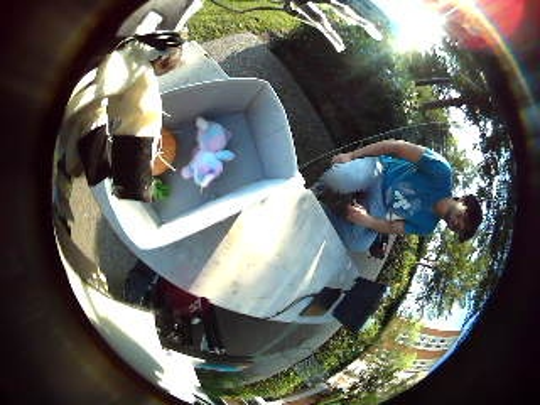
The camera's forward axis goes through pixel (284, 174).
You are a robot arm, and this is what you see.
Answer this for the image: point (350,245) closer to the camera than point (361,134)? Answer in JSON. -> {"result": true}
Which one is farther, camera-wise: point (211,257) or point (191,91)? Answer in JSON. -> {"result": "point (211,257)"}
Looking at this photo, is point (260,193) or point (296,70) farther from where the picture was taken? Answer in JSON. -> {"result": "point (296,70)"}
